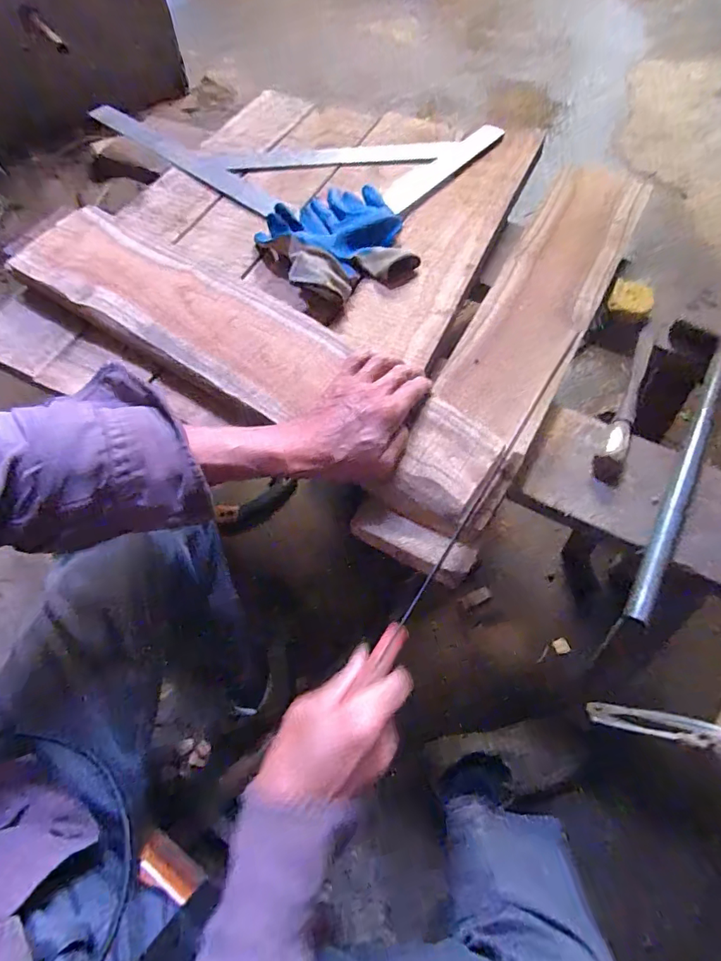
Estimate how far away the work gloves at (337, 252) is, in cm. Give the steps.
Edges: (279, 272), (399, 215)
Real span ≈ 17.5 cm
Span in the image = sqrt((399 - 279)^2 + (272 - 215)^2) = 133 px
Focal length ≈ 460 px
Depth = focal length * real span / span in the image = 460 * 17.5 / 133 = 60.5 cm
